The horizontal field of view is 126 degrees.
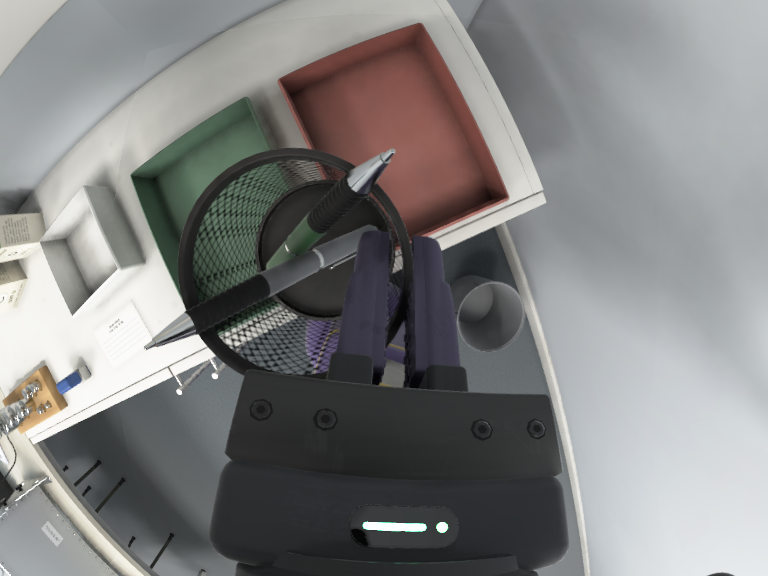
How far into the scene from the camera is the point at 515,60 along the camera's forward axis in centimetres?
62.7

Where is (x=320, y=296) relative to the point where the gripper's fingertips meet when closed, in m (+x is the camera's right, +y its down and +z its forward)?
(-0.043, 0.019, 0.078)

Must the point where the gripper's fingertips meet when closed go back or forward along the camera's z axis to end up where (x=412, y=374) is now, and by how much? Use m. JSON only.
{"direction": "back", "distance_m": 0.040}

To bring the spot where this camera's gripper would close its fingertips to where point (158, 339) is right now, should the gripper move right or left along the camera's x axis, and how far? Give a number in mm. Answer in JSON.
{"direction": "left", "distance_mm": 75}

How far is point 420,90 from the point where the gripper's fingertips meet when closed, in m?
0.392

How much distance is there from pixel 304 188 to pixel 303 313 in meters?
0.074

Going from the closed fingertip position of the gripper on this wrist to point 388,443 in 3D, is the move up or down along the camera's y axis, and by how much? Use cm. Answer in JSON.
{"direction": "down", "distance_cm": 4.4}

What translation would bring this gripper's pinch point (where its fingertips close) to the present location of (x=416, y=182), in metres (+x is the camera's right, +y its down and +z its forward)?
(0.038, -0.126, 0.319)

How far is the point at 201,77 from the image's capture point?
0.405 metres

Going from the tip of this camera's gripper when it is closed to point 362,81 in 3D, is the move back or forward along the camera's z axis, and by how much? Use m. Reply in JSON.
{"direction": "forward", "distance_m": 0.288}

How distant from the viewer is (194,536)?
5.271ft

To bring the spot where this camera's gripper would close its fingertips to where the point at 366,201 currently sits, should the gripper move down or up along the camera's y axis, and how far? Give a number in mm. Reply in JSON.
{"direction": "up", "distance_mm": 36}

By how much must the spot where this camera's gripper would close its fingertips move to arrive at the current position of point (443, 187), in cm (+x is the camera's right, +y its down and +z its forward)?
(7.4, -12.1, 32.1)

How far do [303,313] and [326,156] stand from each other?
0.391 feet

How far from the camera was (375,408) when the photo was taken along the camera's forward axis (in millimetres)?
67

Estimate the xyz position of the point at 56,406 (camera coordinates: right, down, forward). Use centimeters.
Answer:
(-67.9, 24.6, 46.7)

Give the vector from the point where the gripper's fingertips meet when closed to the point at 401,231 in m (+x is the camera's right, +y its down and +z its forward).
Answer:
(0.000, -0.004, -0.022)

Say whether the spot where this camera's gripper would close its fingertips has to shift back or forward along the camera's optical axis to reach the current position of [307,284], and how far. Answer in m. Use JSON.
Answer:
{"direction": "forward", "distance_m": 0.076}

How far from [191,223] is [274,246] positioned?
0.315 ft

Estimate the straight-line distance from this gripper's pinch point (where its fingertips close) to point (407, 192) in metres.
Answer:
0.341
